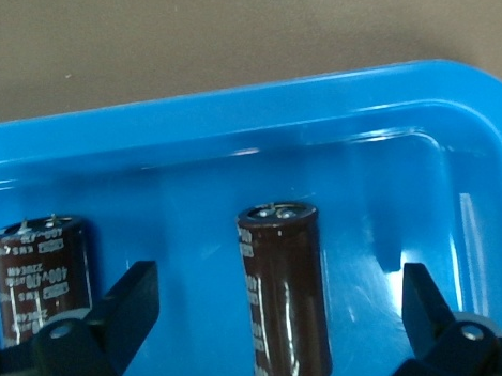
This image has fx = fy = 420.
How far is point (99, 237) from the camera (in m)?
0.169
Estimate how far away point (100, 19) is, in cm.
16.6
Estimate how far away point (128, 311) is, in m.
0.128
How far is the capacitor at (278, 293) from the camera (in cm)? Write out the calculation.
Physical size ≈ 2.6 cm
Endpoints: (249, 296), (323, 289)
Size in pixels = √((323 - 249)² + (296 - 289)²) = 74 px
Distance from the camera = focal length · physical size / size in pixels = 420 · 2.6 / 74 = 14.8 cm
